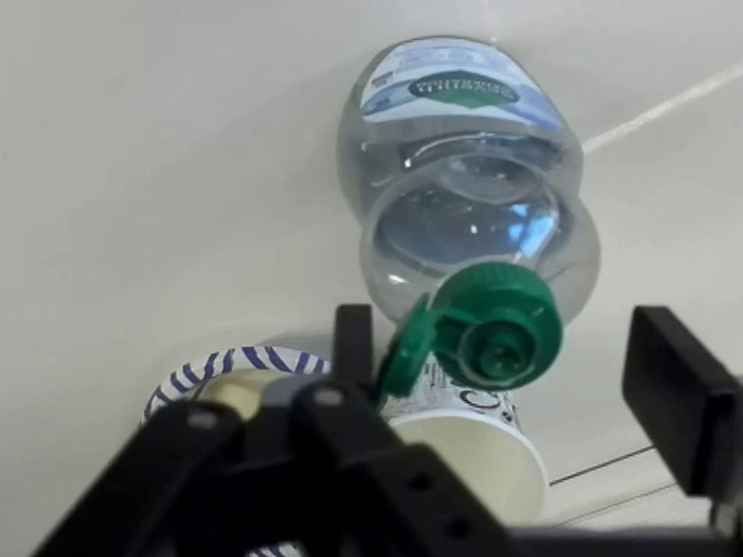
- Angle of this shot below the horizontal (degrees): 62
